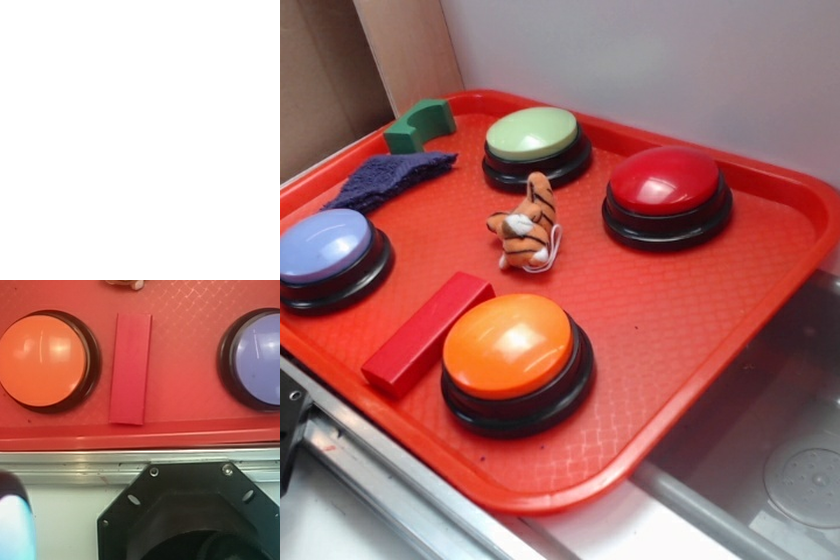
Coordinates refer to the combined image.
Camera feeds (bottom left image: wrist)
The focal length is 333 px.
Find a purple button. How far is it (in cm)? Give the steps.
Position in the image: (277, 355)
Opposite edges: (272, 309), (272, 408)
Span in the image = 408 − 309 = 99 px
Real span ≈ 8.0 cm
Depth = focal length × real span ÷ span in the image = 333 × 8.0 ÷ 99 = 26.9 cm
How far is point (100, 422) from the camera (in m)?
0.287
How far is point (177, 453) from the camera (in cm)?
28.3
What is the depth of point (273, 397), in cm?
25.9
